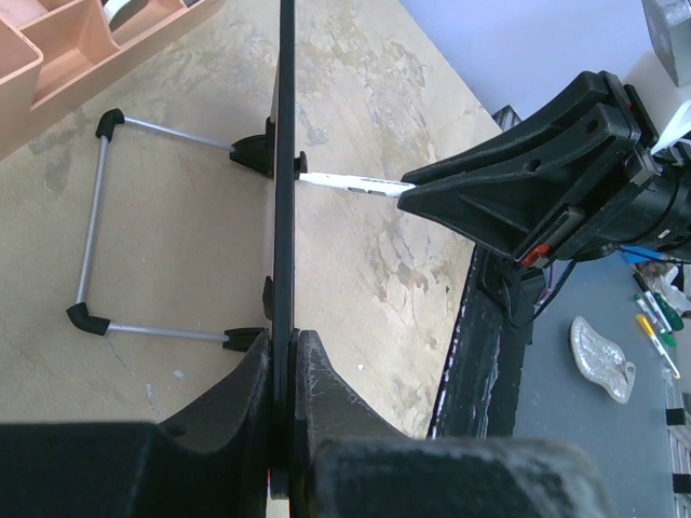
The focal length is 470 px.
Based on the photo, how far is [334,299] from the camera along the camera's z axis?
41.2cm

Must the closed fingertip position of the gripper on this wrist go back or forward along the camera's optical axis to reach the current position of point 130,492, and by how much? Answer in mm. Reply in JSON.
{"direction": "back", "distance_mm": 117}

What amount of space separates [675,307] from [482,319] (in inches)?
21.58

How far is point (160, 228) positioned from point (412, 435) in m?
0.283

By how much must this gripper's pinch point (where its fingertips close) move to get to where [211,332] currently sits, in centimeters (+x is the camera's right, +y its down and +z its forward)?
(-7.9, 2.6, 17.6)

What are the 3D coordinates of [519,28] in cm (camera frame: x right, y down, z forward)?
(26.1, -34.5, 71.2)

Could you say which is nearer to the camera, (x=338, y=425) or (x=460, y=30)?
(x=338, y=425)

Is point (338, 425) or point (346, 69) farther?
point (346, 69)

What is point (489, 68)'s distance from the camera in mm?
765

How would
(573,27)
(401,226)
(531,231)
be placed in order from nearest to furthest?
(531,231), (401,226), (573,27)

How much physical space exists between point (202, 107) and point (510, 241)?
0.266 meters

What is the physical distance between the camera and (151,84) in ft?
1.172

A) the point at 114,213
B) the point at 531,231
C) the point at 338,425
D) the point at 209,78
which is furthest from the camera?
the point at 209,78

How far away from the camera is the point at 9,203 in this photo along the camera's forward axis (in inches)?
10.42

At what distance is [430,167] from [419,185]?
0.041 feet

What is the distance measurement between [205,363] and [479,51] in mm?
669

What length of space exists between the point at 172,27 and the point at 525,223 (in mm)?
294

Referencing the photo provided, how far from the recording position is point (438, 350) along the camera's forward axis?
1.587 feet

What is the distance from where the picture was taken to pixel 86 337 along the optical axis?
270 millimetres

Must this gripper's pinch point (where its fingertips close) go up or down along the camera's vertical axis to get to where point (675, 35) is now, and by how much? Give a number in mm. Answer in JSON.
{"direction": "up", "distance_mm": 121}

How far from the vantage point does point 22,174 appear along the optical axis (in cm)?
27.4

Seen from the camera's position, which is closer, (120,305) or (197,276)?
(120,305)

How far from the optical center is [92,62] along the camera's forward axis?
31.3cm

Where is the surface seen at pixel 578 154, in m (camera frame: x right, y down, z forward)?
(0.117, -0.052, 0.240)

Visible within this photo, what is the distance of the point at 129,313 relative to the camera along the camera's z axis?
29.1 cm

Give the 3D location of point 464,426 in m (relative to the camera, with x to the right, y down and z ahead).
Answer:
(0.117, 0.166, 0.464)

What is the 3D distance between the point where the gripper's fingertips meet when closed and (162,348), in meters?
0.186
